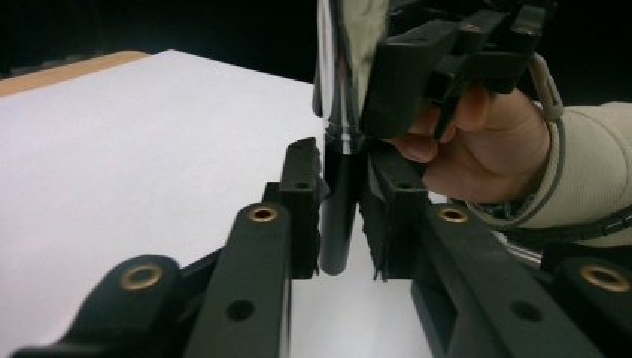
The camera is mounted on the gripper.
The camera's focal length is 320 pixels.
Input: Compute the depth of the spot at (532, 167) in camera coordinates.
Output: I'd estimate 0.186m.
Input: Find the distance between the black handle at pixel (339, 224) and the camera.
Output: 0.107m from the camera.
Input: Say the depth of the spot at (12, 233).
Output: The depth is 0.221m.
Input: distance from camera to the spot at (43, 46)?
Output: About 2.026m from the camera.
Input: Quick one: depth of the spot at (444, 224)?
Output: About 0.071m from the camera.
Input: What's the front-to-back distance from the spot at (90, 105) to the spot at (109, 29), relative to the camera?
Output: Close to 0.900m.
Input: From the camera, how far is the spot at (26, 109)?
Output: 0.355m or so.
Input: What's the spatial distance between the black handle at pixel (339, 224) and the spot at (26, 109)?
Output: Around 0.422m, point to point.
